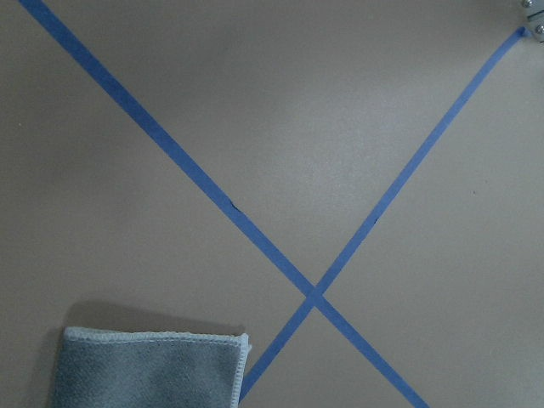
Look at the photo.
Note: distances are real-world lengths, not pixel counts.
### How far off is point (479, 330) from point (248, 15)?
about 357 millimeters

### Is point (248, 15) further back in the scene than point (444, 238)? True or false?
false

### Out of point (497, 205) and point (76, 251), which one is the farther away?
point (497, 205)

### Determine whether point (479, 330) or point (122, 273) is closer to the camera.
point (122, 273)

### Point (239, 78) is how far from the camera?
about 280 millimeters

